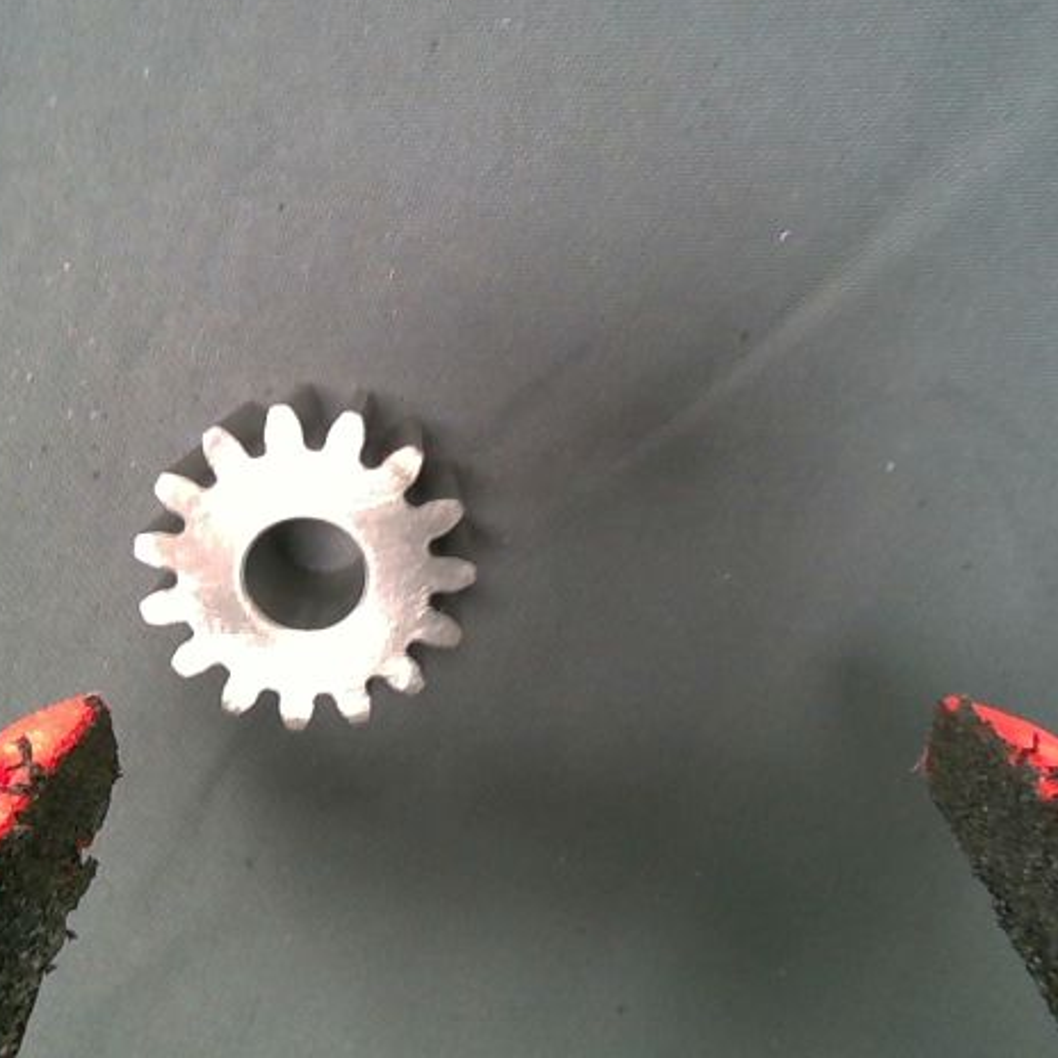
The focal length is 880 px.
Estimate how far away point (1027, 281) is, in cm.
12.6
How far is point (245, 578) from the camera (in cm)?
11.4
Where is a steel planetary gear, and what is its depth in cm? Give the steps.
Position in the image: (295, 482)
Opposite edges: (287, 405), (318, 696)
Apparent span = √((318 − 287)² + (696 − 405)²) = 293 px
True span ≈ 3.8 cm
Distance = focal length × true span / apparent span = 880 × 3.8 / 293 = 11.4 cm
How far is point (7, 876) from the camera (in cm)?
7.4
